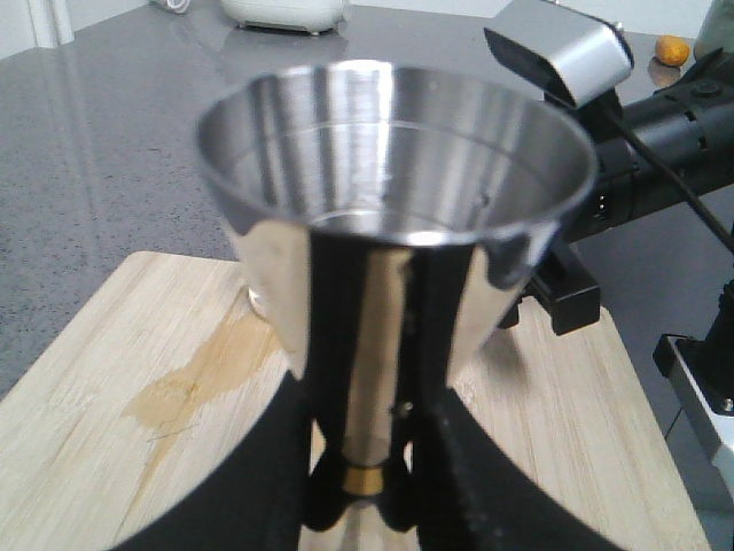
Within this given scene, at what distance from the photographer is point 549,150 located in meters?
0.092

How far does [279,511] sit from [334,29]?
3.379 feet

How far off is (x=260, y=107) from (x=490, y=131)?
0.132ft

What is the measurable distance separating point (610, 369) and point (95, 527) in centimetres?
23.1

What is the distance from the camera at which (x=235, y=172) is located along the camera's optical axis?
0.295 feet

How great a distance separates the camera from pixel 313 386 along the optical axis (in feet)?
0.279

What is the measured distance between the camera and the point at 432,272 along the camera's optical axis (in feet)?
0.211

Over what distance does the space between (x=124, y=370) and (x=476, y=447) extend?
0.209 meters

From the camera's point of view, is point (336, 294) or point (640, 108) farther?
point (640, 108)

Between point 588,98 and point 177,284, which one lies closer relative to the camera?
point 588,98

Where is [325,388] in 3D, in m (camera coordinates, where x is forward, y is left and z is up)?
(0.084, 0.006, -0.020)

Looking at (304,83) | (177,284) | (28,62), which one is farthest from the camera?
(28,62)

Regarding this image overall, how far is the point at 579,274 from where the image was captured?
224mm

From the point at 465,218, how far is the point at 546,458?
16.1 centimetres

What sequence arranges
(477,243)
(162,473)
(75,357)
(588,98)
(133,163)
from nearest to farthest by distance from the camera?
1. (477,243)
2. (162,473)
3. (588,98)
4. (75,357)
5. (133,163)

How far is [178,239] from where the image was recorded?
38.1 centimetres

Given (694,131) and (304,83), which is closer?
(304,83)

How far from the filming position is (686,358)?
0.462 meters

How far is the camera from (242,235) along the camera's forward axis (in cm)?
7.1

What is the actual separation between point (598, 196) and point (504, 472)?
0.689ft

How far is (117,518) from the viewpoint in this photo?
19.4 centimetres

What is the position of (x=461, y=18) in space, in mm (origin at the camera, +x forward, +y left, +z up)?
(1227, -203, 503)

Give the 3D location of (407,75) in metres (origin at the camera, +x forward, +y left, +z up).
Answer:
(0.103, -0.007, 0.032)
